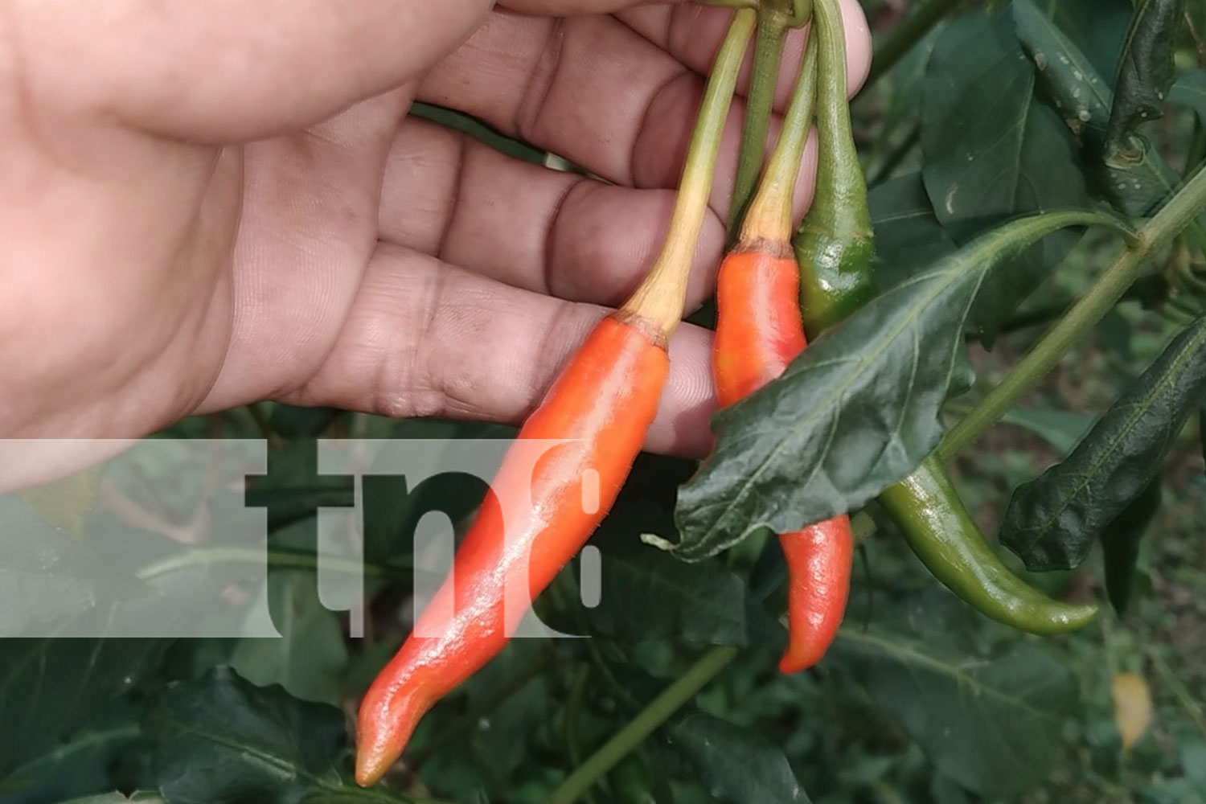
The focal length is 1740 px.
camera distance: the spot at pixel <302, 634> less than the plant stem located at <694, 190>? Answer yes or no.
No.

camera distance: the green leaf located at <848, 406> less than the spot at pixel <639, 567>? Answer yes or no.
Yes.

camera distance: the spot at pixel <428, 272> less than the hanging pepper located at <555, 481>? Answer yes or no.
No.

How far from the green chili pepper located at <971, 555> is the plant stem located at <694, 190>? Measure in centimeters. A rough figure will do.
6 centimeters.

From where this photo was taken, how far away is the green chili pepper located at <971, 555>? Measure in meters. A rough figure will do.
0.22 meters.

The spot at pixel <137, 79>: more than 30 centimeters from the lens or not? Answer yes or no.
No.

